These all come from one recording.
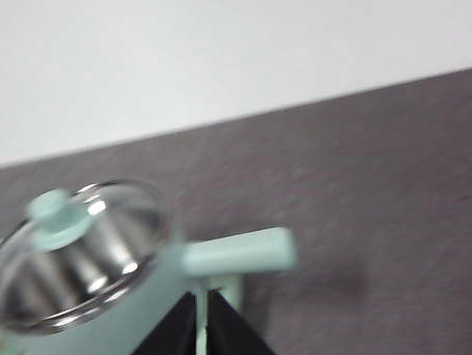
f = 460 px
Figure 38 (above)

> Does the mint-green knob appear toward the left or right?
left
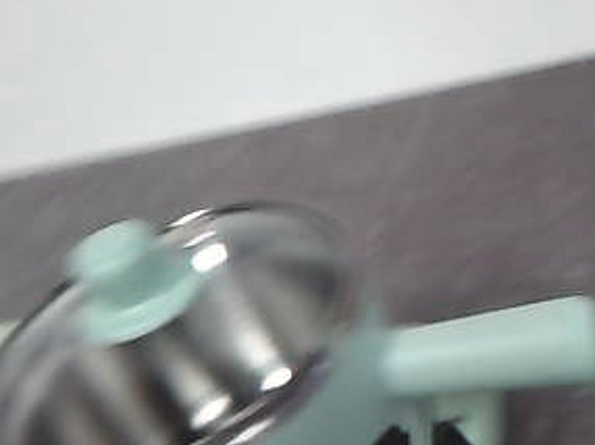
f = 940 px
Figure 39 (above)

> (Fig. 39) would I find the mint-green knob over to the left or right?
left
